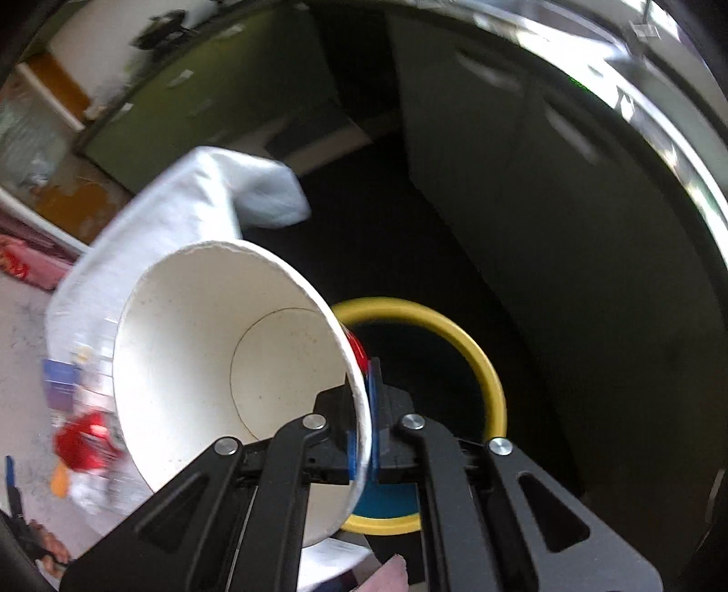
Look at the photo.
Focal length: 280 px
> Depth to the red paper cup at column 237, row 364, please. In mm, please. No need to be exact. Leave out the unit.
157
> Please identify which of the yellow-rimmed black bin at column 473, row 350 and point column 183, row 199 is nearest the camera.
yellow-rimmed black bin at column 473, row 350
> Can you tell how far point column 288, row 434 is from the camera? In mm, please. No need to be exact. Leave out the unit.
71
